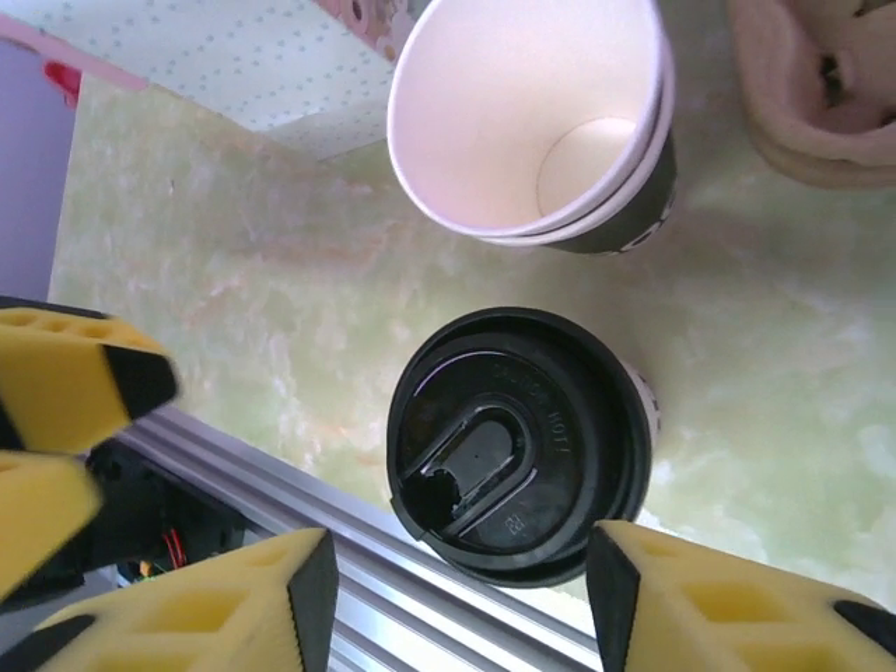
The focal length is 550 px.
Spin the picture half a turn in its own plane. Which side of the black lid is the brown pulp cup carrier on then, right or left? left
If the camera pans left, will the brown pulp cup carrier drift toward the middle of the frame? no
